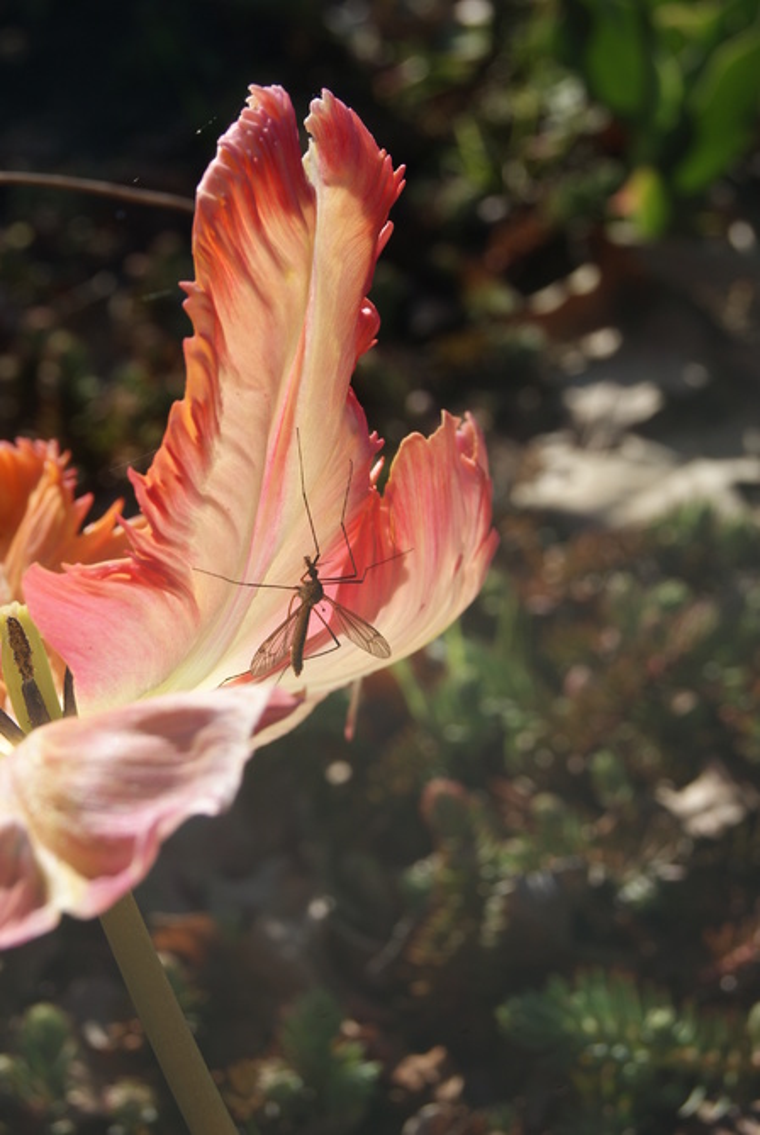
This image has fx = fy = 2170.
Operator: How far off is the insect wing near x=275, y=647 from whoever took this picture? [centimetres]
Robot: About 29.2 centimetres.
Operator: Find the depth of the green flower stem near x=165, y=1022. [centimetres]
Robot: About 29.0 centimetres.
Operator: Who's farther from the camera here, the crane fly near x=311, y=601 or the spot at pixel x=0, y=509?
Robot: The spot at pixel x=0, y=509.
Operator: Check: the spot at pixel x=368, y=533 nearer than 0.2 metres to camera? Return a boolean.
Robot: False
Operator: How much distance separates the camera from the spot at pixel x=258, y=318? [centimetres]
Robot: About 28.5 centimetres.
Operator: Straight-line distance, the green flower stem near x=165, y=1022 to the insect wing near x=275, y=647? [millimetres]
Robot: About 52 millimetres.
